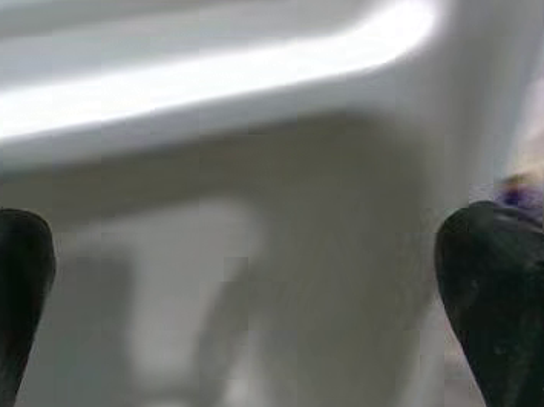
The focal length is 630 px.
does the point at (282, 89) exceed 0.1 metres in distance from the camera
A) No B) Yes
B
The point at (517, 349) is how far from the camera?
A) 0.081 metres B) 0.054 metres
A
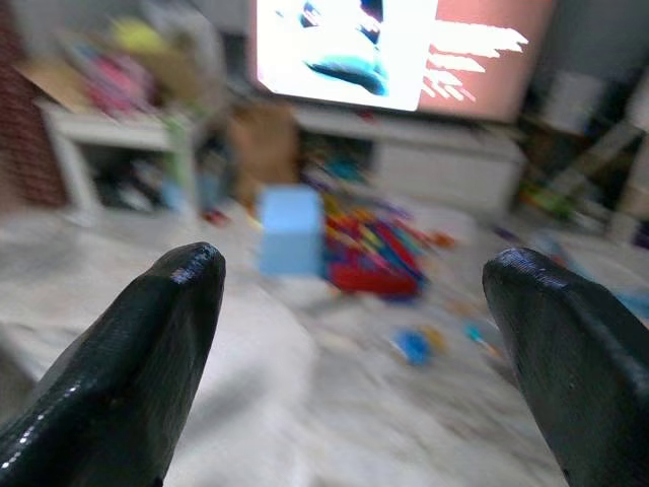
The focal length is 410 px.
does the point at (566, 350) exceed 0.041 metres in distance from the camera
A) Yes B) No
A
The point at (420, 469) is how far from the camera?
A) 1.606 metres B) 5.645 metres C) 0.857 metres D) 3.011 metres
C
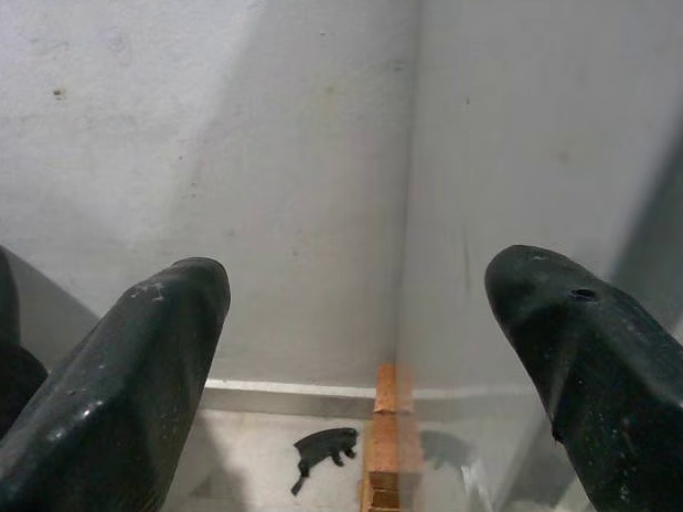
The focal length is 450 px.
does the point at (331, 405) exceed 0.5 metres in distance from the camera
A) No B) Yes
B
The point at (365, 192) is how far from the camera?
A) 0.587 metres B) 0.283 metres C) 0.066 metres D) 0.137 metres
A
